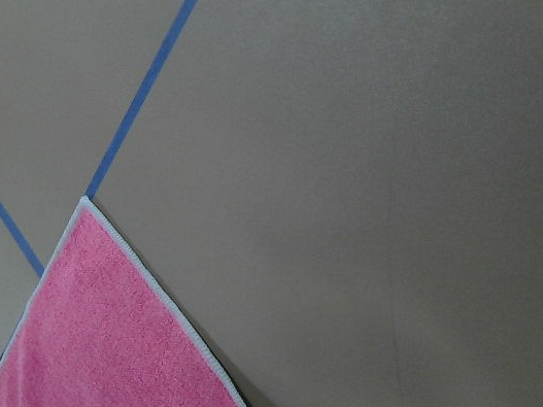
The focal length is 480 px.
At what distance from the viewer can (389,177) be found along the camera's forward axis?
228mm

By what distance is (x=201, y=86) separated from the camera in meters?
0.297

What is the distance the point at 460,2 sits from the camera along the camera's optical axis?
8.58 inches

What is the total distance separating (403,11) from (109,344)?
0.891ft

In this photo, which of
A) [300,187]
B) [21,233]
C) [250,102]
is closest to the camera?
[300,187]

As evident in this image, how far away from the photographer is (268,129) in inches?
10.54

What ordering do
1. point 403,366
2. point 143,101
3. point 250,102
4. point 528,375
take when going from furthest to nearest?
point 143,101 > point 250,102 > point 403,366 > point 528,375

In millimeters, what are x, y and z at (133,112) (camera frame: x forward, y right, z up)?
(330, -96, 63)

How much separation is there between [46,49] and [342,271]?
31.6cm

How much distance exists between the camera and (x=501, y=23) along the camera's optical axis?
0.208 m

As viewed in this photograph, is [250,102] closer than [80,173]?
Yes

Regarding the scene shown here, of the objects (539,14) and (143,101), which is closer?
(539,14)

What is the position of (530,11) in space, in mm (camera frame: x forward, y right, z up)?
(203, 107, 79)

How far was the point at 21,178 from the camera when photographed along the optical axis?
15.79 inches

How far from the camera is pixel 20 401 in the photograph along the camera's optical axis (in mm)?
368

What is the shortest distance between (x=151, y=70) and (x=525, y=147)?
232mm

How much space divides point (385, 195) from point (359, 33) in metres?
0.083

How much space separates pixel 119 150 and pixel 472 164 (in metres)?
0.233

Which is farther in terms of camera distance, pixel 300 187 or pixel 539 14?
pixel 300 187

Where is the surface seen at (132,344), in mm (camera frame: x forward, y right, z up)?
(308, -92, -93)

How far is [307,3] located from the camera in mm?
261

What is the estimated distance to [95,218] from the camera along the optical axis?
33.9 cm

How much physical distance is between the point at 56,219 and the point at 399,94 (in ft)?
0.912
